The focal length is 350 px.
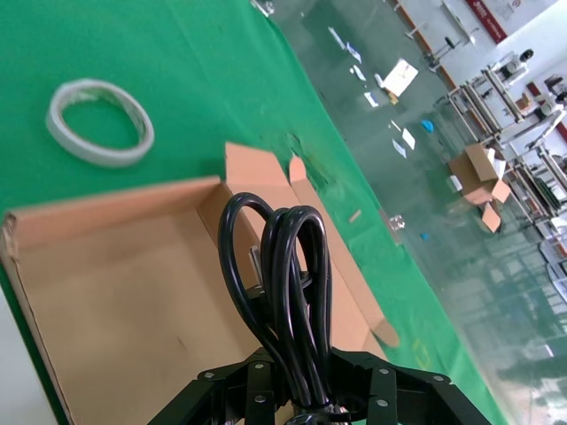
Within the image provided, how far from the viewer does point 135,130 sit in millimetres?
360

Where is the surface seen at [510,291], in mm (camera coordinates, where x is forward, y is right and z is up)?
(3754, 2461, -843)

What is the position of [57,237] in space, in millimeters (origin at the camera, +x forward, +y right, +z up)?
(255, -169, -17)

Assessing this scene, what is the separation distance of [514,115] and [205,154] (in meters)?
6.198

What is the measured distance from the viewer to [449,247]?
3.093m

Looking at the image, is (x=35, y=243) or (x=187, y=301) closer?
(x=35, y=243)

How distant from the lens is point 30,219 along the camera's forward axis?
0.213 meters

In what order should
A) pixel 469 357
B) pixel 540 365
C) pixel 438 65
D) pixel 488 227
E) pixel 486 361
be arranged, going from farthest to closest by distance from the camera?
1. pixel 438 65
2. pixel 488 227
3. pixel 540 365
4. pixel 486 361
5. pixel 469 357

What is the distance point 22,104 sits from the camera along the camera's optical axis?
292mm

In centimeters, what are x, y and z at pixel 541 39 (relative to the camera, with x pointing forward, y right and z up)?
(575.9, 429.9, 294.3)

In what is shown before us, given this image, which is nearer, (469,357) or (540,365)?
(469,357)

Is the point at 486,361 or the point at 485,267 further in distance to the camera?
the point at 485,267

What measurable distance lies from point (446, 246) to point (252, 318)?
10.659ft

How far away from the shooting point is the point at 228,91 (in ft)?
1.667

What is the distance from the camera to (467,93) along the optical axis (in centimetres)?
560.8

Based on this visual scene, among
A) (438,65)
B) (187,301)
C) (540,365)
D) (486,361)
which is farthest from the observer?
(438,65)

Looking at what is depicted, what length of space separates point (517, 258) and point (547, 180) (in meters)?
2.036

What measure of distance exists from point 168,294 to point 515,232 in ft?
19.218

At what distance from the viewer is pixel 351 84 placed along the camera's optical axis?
3.222 meters

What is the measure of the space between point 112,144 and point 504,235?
5241 mm

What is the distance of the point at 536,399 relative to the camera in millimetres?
2960

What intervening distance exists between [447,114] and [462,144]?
57.7 cm

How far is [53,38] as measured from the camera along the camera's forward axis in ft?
1.133
